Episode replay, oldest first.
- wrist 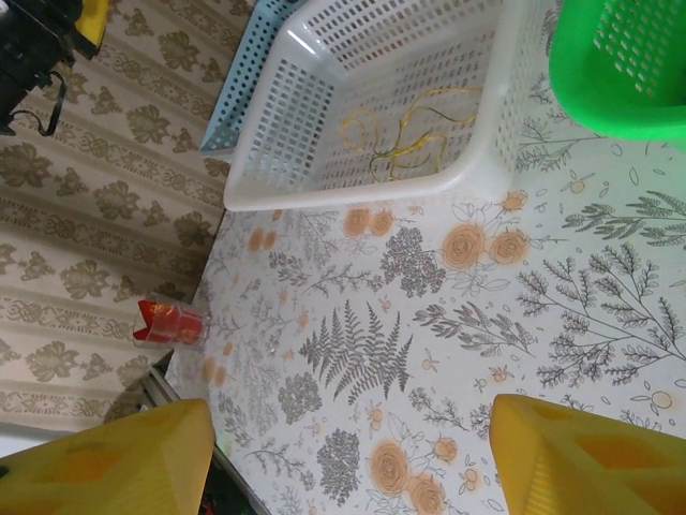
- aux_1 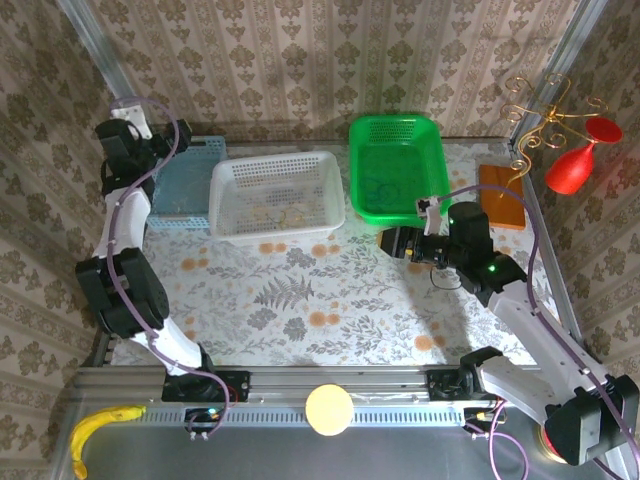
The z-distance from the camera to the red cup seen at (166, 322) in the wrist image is 61 cm.
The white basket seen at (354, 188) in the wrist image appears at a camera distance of 31 cm.
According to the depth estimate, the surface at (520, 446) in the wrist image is 8 cm from the camera.
